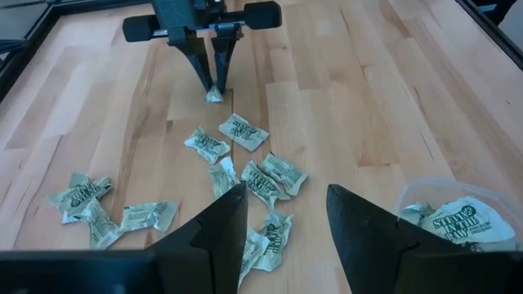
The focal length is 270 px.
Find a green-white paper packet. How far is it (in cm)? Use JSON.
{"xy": [211, 148], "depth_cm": 30.1}
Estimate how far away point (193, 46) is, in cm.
32.2
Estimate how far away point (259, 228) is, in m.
0.250
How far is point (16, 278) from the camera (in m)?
0.036
